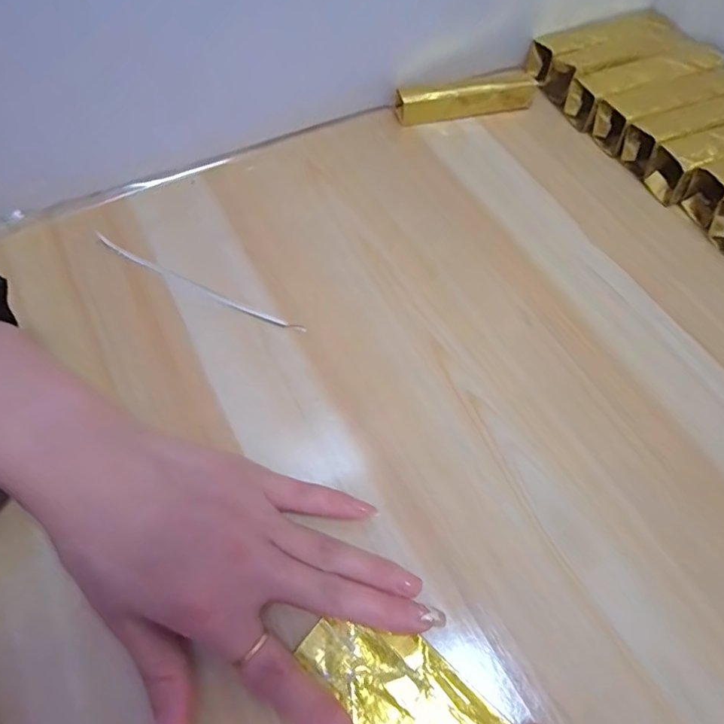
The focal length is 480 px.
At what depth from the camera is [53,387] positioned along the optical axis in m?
0.20

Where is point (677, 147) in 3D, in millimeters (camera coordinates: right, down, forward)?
(220, -149, 343)

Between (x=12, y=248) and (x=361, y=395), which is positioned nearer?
(x=361, y=395)

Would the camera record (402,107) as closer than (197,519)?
No

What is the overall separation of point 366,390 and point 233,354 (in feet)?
0.26

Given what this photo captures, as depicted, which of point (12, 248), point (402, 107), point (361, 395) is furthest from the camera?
point (402, 107)

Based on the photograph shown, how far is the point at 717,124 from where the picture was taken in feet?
1.18

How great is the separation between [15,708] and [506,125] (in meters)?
0.46

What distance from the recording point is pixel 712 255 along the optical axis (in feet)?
1.10

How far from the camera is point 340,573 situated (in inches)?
8.13

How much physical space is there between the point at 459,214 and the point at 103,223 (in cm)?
23.4

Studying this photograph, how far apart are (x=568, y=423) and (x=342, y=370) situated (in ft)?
0.42

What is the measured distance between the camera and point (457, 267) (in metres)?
0.32

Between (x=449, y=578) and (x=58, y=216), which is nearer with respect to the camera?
(x=449, y=578)

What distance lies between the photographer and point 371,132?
0.38 m

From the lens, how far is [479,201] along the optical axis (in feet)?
1.14

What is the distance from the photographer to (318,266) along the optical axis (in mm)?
307

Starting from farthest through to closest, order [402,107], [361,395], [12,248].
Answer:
1. [402,107]
2. [12,248]
3. [361,395]

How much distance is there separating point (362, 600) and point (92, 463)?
12.4 centimetres

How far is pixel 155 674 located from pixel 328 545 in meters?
0.08

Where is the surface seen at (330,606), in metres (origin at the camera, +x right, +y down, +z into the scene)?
(-0.013, 0.103, 0.198)

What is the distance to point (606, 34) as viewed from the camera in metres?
0.41

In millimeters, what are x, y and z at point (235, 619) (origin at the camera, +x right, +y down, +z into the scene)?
(-49, 99, 181)
